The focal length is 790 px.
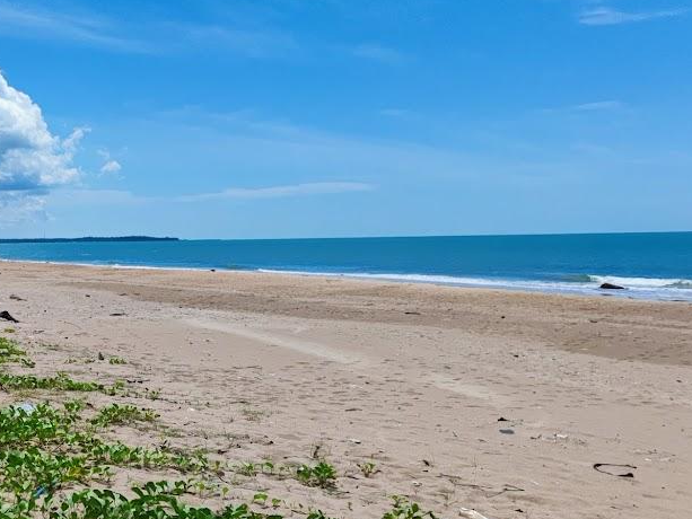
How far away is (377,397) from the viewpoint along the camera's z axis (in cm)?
1134

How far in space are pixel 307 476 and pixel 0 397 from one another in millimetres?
3904

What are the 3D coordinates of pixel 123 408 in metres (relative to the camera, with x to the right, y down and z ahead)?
(-2.47, 1.67, 8.46)

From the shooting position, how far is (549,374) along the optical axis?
15293mm

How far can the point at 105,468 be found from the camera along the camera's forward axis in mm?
6016

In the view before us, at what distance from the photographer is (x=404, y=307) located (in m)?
30.1

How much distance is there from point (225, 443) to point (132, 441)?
92 cm

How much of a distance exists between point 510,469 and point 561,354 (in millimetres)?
10923

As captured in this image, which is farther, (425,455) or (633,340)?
(633,340)

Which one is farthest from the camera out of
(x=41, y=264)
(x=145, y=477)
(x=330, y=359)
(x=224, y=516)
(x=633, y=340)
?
(x=41, y=264)

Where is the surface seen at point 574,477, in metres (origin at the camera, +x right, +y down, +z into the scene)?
(2.02, 2.04, 7.93)

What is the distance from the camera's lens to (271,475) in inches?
261

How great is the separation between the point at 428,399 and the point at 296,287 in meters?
29.8

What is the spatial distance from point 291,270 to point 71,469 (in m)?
62.4

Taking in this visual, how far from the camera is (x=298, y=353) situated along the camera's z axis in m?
15.8

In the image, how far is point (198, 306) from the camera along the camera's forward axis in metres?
28.1

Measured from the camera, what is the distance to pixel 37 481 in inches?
208

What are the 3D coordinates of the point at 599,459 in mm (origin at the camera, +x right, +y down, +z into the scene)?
(2491, 2064, 8810)

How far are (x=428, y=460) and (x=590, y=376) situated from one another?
828cm

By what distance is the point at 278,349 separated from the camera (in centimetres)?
1632

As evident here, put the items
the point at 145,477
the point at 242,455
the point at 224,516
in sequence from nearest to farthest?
the point at 224,516 < the point at 145,477 < the point at 242,455

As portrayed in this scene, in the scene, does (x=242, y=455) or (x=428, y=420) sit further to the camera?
(x=428, y=420)

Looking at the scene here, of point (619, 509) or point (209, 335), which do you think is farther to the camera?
point (209, 335)
